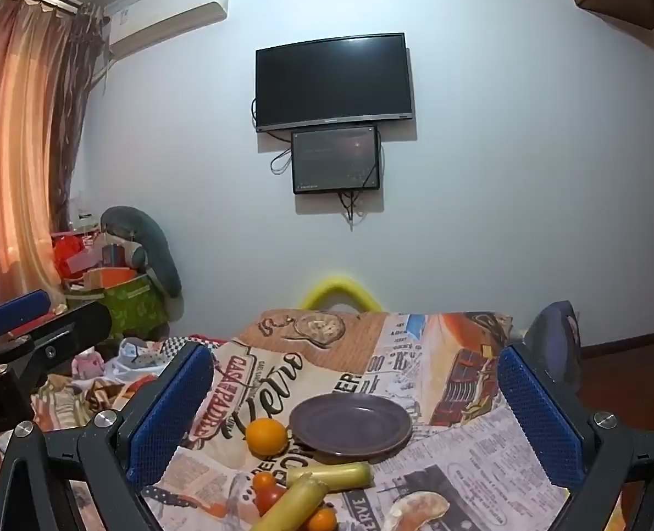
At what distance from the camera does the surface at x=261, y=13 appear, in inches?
~56.0 inches.
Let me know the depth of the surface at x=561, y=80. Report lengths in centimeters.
~121.6 centimeters.
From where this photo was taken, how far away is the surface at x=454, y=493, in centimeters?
~34.1 centimeters.
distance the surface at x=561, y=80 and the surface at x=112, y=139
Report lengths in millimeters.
~2580 millimeters.
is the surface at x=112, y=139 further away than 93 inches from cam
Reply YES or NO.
NO.
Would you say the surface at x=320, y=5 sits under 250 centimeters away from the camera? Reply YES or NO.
YES.
